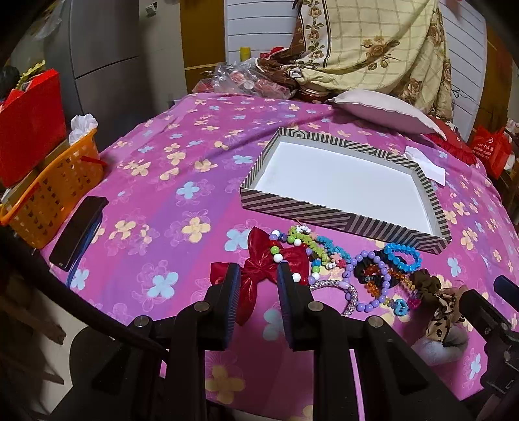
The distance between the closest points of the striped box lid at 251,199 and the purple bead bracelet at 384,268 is 0.030 metres.
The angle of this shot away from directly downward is 44 degrees.
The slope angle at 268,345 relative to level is 0 degrees.
